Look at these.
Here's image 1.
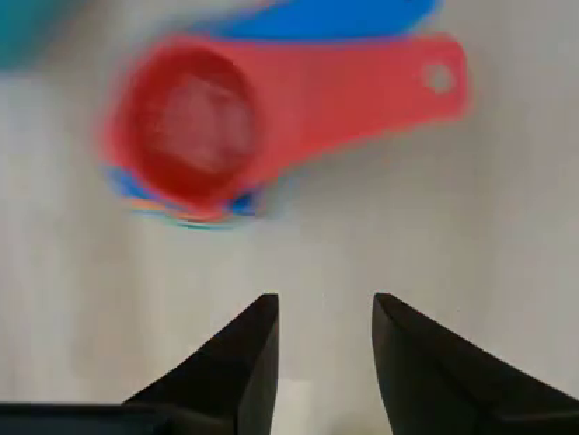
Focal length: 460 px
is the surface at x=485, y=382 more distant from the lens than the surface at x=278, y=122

No

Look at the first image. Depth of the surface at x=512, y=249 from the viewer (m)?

0.225

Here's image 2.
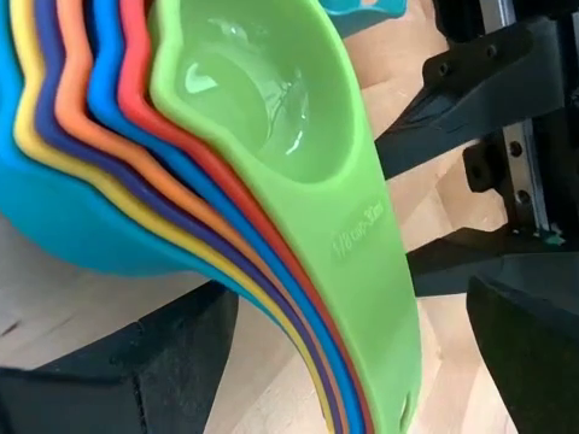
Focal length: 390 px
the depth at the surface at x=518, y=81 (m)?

0.122

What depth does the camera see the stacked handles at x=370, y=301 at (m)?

0.094

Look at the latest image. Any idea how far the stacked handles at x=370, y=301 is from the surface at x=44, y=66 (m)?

0.080

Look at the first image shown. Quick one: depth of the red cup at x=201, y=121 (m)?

0.192

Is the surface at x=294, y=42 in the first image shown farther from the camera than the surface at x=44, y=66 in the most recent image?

Yes

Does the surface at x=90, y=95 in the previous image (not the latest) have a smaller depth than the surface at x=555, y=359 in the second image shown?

No

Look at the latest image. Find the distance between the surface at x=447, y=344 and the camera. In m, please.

0.274

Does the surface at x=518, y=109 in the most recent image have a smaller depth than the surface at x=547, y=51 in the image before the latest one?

Yes

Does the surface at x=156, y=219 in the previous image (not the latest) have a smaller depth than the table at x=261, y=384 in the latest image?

No

